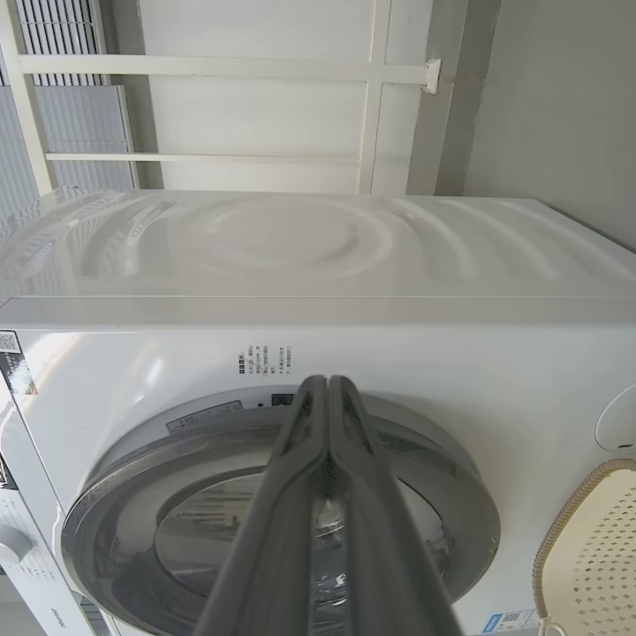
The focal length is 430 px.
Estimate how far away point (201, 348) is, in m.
0.356
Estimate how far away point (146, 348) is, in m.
0.353
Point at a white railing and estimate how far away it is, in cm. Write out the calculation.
Position in the image: (372, 71)
Edge pixels: (13, 97), (381, 97)
Size in pixels = 381 - 13 = 368 px
Physical size ≈ 77.4 cm
Distance = focal length × physical size / size in pixels = 430 × 77.4 / 368 = 90.4 cm
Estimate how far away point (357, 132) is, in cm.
106.2
